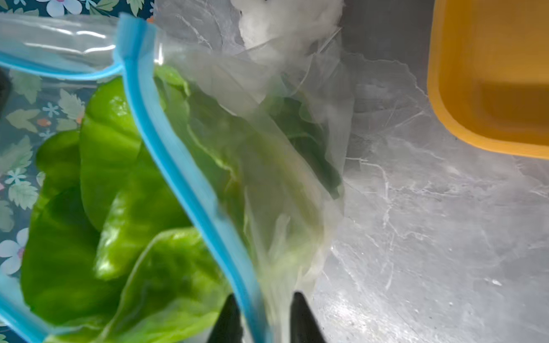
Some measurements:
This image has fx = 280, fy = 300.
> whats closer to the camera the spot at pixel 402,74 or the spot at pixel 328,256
the spot at pixel 402,74
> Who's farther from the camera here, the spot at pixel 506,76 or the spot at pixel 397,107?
the spot at pixel 397,107
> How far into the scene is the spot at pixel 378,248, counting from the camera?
0.313 metres
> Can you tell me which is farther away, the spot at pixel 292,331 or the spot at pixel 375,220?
the spot at pixel 375,220
